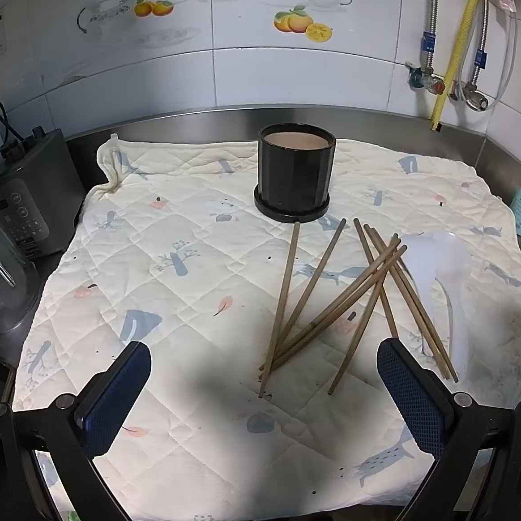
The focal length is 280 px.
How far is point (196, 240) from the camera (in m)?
0.356
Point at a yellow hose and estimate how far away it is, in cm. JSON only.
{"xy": [455, 66], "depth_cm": 34.3}
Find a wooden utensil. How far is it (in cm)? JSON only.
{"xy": [296, 228], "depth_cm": 37.1}
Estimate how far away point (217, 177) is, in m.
0.460
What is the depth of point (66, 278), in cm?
30.4
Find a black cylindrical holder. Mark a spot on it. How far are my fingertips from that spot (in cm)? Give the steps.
Where the fingertips would meet: pixel (263, 333), depth ≈ 13.1 cm
Black cylindrical holder: pixel (296, 155), depth ≈ 30.9 cm
Forward = object depth - fingertip depth = 30.9 - 13.1 = 17.8 cm
Right of the fingertips ≈ 3.9 cm
Down from the fingertips ≈ -16.0 cm
Straight-line distance = √(forward² + right² + down²) = √(17.8² + 3.9² + (-16.0)²) = 24.2 cm
